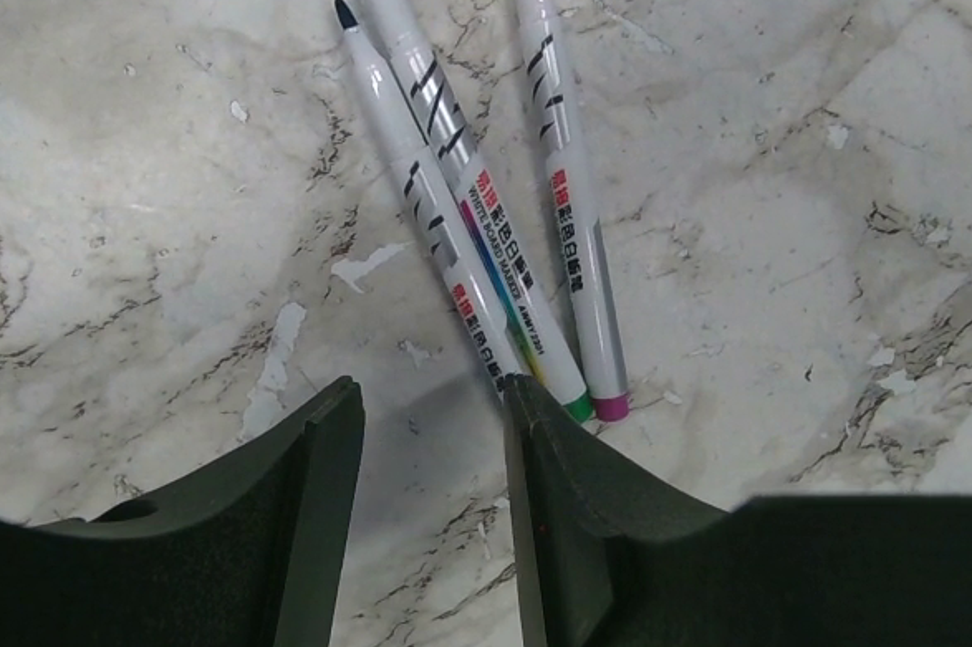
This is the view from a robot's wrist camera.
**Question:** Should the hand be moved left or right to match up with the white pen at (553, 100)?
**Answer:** The white pen at (553, 100)? right.

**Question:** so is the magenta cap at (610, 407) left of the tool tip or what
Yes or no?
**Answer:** no

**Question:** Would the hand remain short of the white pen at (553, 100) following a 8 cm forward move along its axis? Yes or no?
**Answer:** no

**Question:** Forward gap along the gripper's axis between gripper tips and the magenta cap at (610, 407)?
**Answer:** Around 0.2 in forward.

